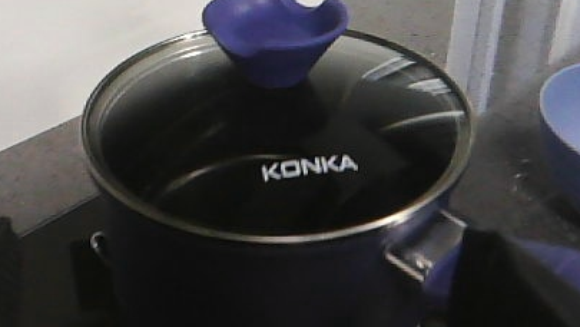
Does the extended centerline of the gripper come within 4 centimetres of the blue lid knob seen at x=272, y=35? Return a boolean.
true
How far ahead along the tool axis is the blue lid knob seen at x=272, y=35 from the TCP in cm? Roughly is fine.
about 18 centimetres
